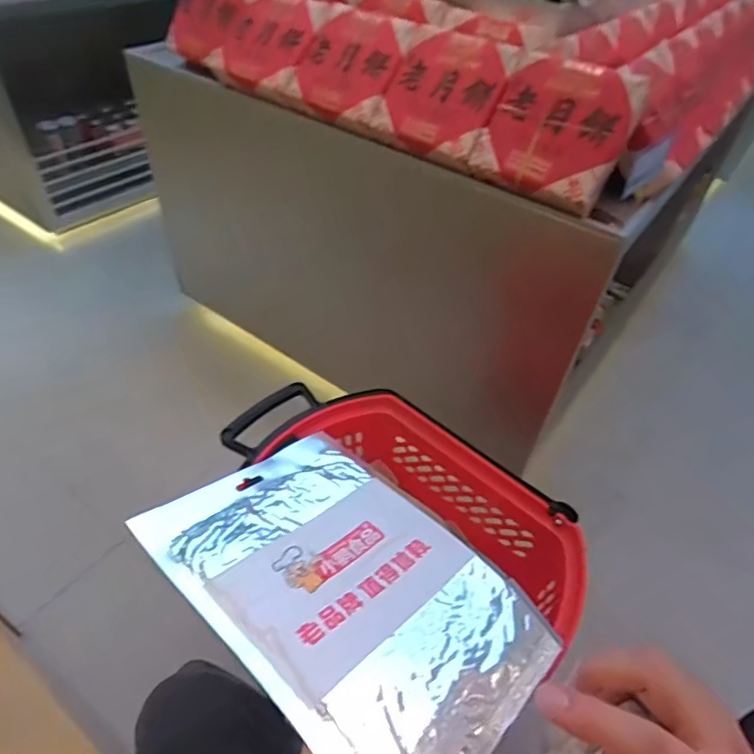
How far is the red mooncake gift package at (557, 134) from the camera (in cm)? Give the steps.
Endpoints: (590, 64), (526, 196)
Physical size ~ 21.6 cm
Apparent size = sqrt((590 - 526)**2 + (196 - 64)**2) = 147 px
Focal length ~ 540 px
Depth = focal length * physical size / apparent size = 540 * 21.6 / 147 = 79.3 cm
